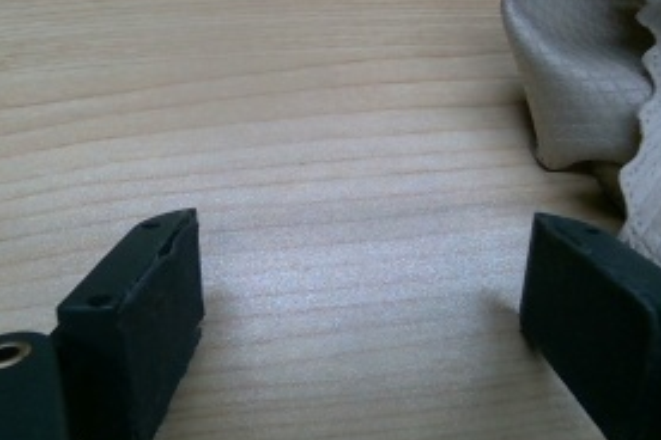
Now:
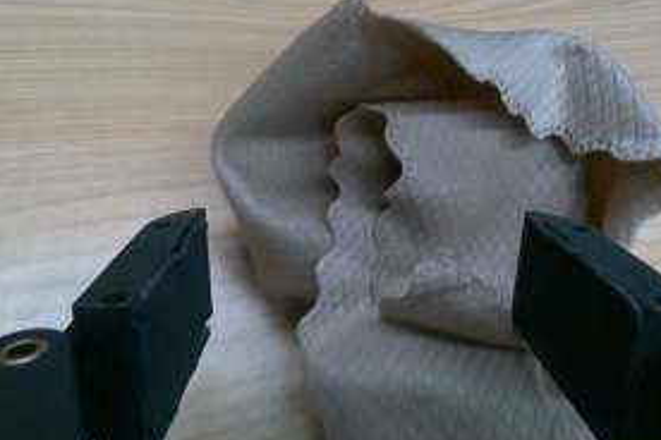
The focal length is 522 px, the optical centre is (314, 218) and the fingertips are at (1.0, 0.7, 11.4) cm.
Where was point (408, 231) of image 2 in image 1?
out of view
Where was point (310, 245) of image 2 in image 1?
[621, 95]
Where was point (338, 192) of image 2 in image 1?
[654, 39]
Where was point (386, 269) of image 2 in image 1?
out of view
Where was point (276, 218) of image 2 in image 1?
[578, 67]
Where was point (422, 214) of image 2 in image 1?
out of view
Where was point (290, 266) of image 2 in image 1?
[591, 120]
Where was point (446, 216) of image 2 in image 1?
out of view
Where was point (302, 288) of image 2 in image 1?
[604, 145]
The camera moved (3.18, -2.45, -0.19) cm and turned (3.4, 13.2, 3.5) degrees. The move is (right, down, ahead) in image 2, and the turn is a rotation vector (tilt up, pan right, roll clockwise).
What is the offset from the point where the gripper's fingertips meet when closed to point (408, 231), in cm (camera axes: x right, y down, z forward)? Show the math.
Match in image 1: out of view, so can't triangulate
Depth by eye ≈ 10.7 cm
Right of the camera = (x - centre x) · depth / focal length = (408 - 314) · 10.7 / 522 = 1.9 cm
Down from the camera = (y - centre y) · depth / focal length = (231 - 218) · 10.7 / 522 = 0.3 cm
From the fingertips = (right, down, depth) - fingertips = (1.9, 0.3, 10.7) - (1.0, 0.7, 11.4) = (0.9, -0.4, -0.7) cm
Between the fingers? yes
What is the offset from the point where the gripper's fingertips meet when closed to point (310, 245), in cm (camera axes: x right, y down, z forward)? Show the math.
Match in image 1: (621, 95)
Lens distortion: small
Corrected for the turn = (621, 95) rotated by (-3.4, -13.2, -3.5) degrees = (468, 124)
Shift in x = 468 - 310 = 158 px
Pixels from centre = 468 - 314 = 154 px
Depth = (focal length · move right - pixels from centre · move ahead) / shift = (522 · 3.18 - 154 · (-0.19)) / 158 = (1659.96 - (-29.26)) / 158 = 1689.22 / 158 = 10.7 cm
Right of the camera = (x - centre x) · depth / focal length = (310 - 314) · 10.7 / 522 = -0.1 cm
Down from the camera = (y - centre y) · depth / focal length = (245 - 218) · 10.7 / 522 = 0.6 cm
From the fingertips = (right, down, depth) - fingertips = (-0.1, 0.6, 10.7) - (1.0, 0.7, 11.4) = (-1.1, -0.1, -0.7) cm
Between the fingers? yes
